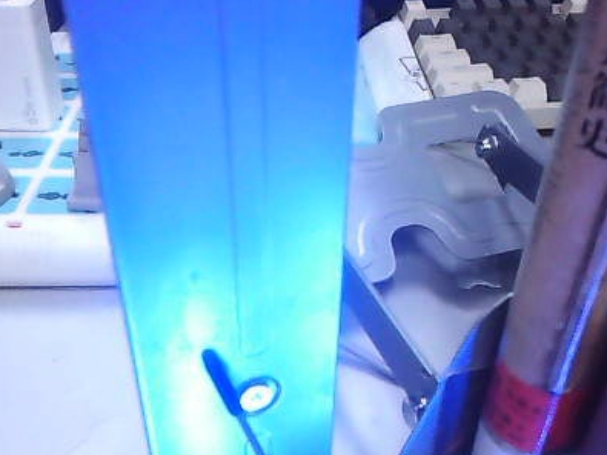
is the point at column 45, row 369 nearer to camera compared to the point at column 152, row 169
Yes or no? no
Compare the depth of the point at column 225, row 176 and the point at column 538, row 395. Which is farther? the point at column 538, row 395
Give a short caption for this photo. A brightly lit blue panel stands on a cluttered white desk with a keyboard behind it.
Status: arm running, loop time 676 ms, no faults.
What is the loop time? The loop time is 676 ms.
Tell me the distance between the camera and the point at column 538, row 362. 15.1 centimetres
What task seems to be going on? The camera seems to be close to upright items on a desk, perhaps to pick one up or arrange them.
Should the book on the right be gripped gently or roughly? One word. Gently
